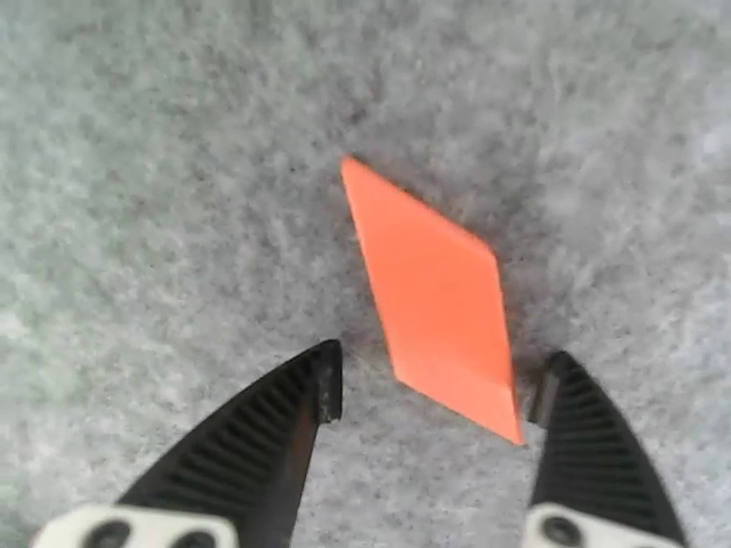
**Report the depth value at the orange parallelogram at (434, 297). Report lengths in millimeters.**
108

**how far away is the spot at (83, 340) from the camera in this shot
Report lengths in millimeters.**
126

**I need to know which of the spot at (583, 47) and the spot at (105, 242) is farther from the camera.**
spot at (105, 242)

